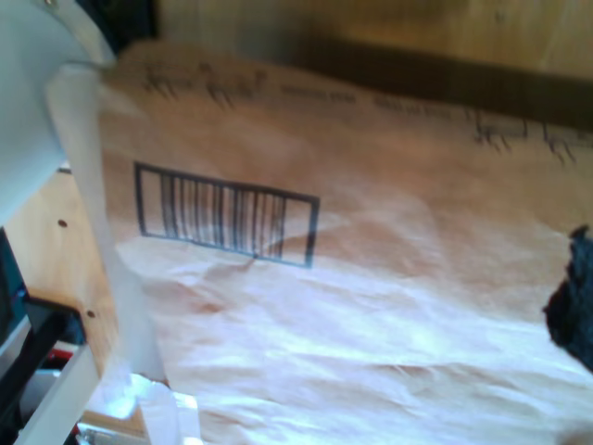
Operator: How much distance lies between the pale wooden board @ (58, 259) and the printed barcode @ (258, 222), point to point?
Options: 28 centimetres | 60 centimetres
Robot: 28 centimetres
Operator: Guess how far the printed barcode is from the lens.
Options: 23 centimetres | 5 centimetres | 13 centimetres | 8 centimetres
Robot: 23 centimetres
Operator: Longest side of the printed barcode — how long?
Options: 8 centimetres | 16 centimetres
Robot: 8 centimetres
